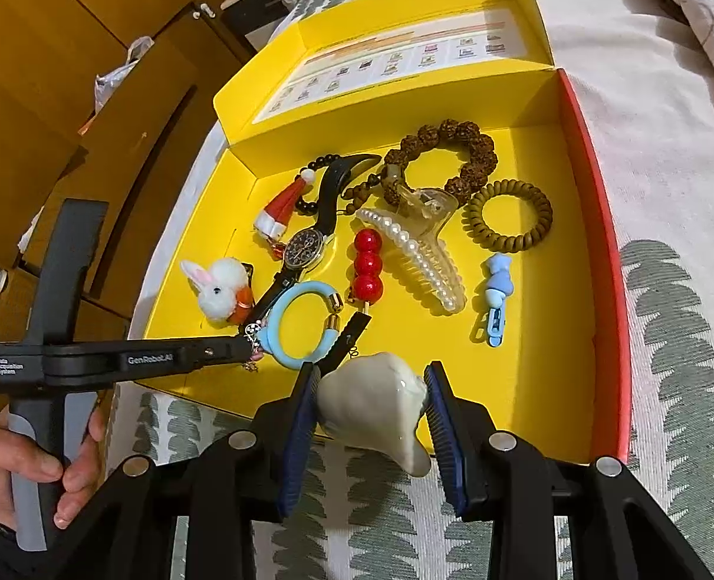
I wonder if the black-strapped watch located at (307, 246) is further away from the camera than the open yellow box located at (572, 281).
Yes
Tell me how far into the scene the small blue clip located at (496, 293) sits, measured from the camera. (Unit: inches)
7.5 inches
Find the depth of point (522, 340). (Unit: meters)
0.184 meters
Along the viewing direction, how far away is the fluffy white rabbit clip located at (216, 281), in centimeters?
27.2 centimeters
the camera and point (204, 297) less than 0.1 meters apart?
No
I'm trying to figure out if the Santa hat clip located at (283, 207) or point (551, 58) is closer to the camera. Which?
Point (551, 58)
